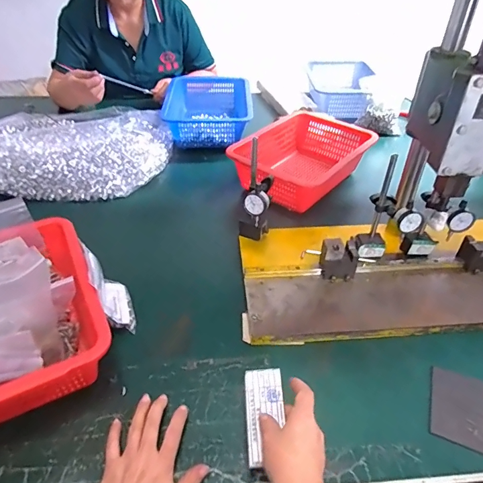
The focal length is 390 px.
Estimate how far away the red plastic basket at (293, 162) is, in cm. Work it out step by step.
Opposite edges: (243, 189), (359, 126)
Physical span: about 30.4 cm
Span in pixels = sqrt((359 - 243)^2 + (189 - 126)^2) = 132 px
Distance = focal length * physical span / span in pixels = 390 * 30.4 / 132 = 89.8 cm
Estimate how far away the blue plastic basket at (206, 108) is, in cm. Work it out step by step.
Opposite edges: (160, 112), (253, 112)
Physical span: about 26.8 cm
Span in pixels = 253 - 160 = 93 px
Distance = focal length * physical span / span in pixels = 390 * 26.8 / 93 = 112.4 cm
